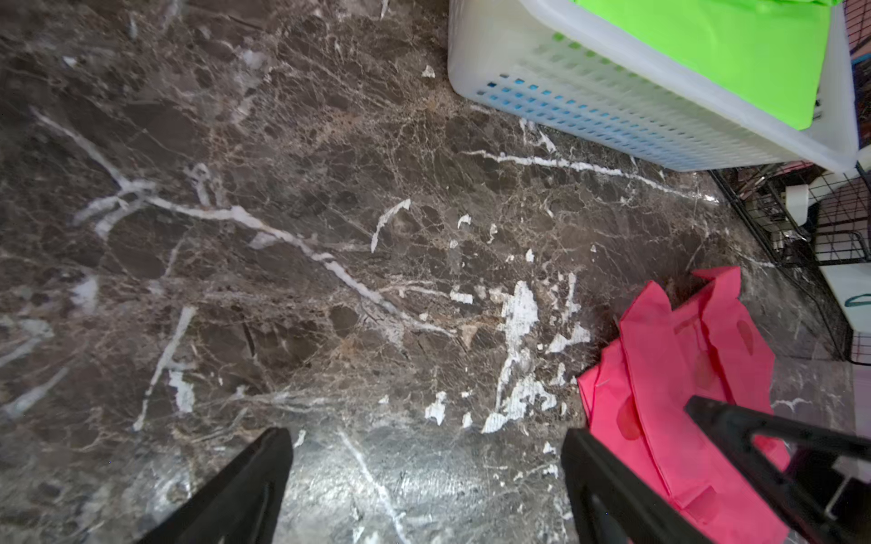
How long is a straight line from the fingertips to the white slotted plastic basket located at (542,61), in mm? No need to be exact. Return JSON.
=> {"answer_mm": 177}
